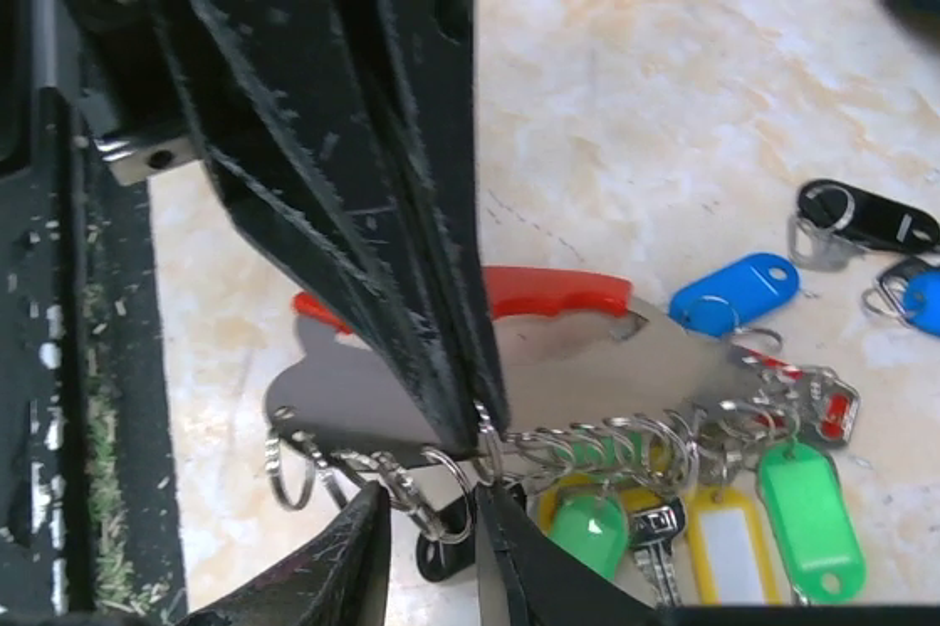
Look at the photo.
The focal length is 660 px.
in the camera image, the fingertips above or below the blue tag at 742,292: Below
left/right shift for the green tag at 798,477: Right: 10.8 centimetres
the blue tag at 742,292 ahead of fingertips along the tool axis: 8.9 centimetres
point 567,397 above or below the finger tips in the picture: Above
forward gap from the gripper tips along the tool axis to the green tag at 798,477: 3.0 centimetres
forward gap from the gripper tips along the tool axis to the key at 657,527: 1.5 centimetres
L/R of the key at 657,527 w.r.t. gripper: Right
